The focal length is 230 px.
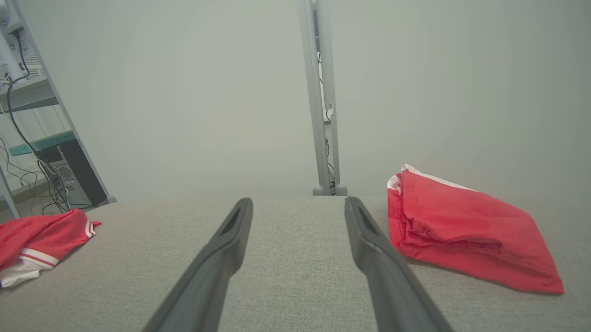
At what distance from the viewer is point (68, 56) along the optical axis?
772 mm

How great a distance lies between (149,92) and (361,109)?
0.700 m

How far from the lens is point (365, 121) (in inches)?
26.63

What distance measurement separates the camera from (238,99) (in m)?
0.721

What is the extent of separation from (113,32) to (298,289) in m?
0.933

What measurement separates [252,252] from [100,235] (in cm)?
33.9

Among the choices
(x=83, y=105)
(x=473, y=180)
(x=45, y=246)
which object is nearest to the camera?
(x=45, y=246)

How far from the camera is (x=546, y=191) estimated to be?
62.6 cm

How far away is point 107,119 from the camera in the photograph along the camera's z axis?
0.849m

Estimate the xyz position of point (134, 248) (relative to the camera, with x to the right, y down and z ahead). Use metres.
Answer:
(-0.261, 0.133, 0.367)

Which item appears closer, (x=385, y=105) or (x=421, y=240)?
(x=421, y=240)

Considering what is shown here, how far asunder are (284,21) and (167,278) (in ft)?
2.100

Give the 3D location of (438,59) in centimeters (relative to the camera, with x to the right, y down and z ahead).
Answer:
(36.4, -27.2, 57.2)

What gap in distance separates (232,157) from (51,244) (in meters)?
0.508

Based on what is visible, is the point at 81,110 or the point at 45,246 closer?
the point at 45,246

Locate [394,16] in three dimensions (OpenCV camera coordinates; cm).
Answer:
(24.6, -37.1, 55.8)

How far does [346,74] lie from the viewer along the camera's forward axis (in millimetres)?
638

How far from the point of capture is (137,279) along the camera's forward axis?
0.298 metres

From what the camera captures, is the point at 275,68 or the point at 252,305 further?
the point at 275,68

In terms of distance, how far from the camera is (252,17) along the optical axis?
0.623 metres

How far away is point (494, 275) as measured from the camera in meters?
0.220

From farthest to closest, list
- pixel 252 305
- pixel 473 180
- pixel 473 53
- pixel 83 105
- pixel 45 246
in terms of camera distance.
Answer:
pixel 83 105
pixel 473 180
pixel 473 53
pixel 45 246
pixel 252 305

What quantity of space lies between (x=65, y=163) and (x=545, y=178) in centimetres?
216.6
